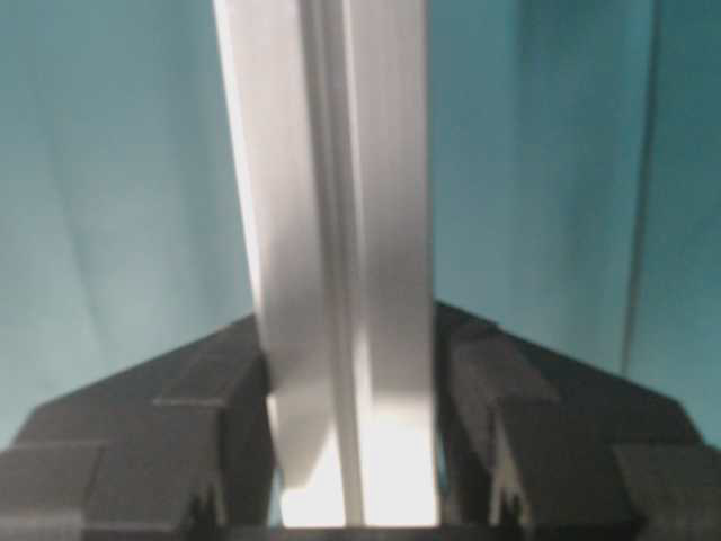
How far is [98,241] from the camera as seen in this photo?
16.35 inches

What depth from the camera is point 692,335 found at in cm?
44.1

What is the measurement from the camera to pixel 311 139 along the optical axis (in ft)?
0.35

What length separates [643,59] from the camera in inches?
14.60

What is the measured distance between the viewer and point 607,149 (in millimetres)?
391

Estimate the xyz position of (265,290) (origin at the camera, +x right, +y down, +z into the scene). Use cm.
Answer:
(-1.4, 0.1, 11.6)

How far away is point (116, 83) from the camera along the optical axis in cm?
38.1

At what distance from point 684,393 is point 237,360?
420 mm

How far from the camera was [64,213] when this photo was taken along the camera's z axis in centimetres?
40.8

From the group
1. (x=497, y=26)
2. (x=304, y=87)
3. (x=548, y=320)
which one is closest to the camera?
(x=304, y=87)

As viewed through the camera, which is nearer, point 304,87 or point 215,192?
point 304,87

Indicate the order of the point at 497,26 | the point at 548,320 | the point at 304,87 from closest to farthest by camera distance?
the point at 304,87 < the point at 497,26 < the point at 548,320

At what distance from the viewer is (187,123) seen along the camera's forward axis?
39.3 cm

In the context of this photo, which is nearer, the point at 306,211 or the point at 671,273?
the point at 306,211

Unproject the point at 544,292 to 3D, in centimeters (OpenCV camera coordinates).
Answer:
(11.0, 0.6, 42.9)

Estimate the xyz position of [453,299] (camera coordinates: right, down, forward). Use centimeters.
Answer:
(5.7, 1.1, 43.2)

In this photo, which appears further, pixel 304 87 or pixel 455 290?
pixel 455 290

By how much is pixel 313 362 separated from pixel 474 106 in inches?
11.65

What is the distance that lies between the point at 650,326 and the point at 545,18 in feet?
0.63

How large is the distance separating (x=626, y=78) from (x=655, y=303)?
5.32 inches

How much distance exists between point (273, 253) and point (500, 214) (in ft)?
1.03

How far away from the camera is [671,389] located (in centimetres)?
45.8

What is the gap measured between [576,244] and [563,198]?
28 mm
